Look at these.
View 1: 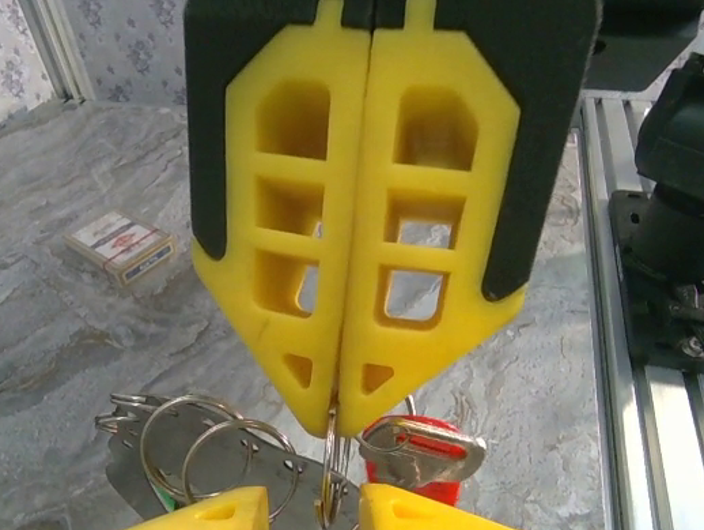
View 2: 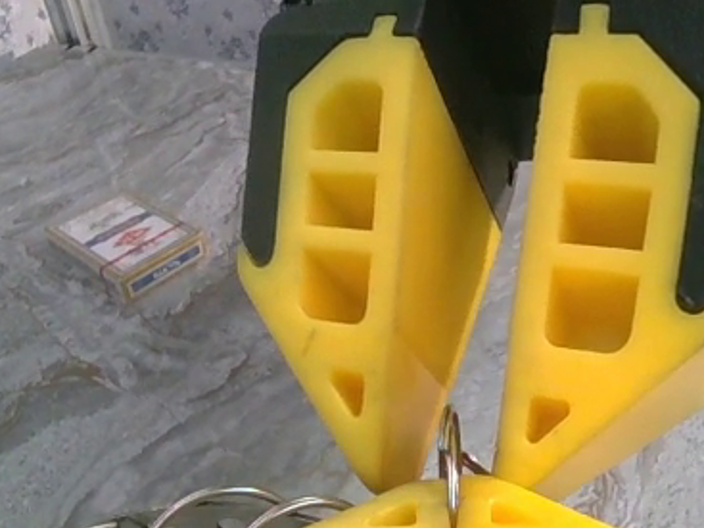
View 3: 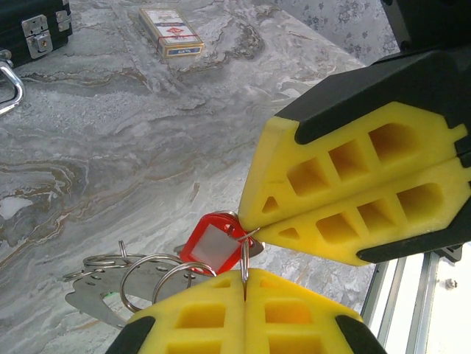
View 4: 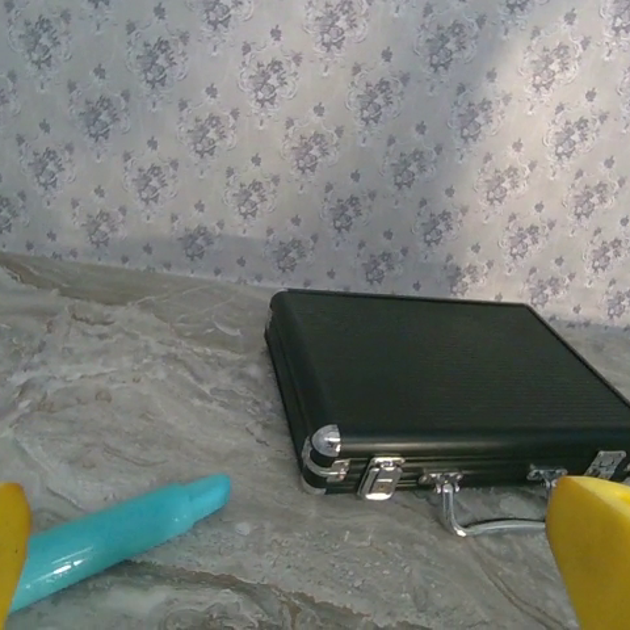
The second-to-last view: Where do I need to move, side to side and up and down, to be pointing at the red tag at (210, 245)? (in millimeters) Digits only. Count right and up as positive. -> -12, 3
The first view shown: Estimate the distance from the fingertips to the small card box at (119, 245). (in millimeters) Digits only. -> 405
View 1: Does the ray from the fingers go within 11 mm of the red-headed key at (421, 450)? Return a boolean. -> false
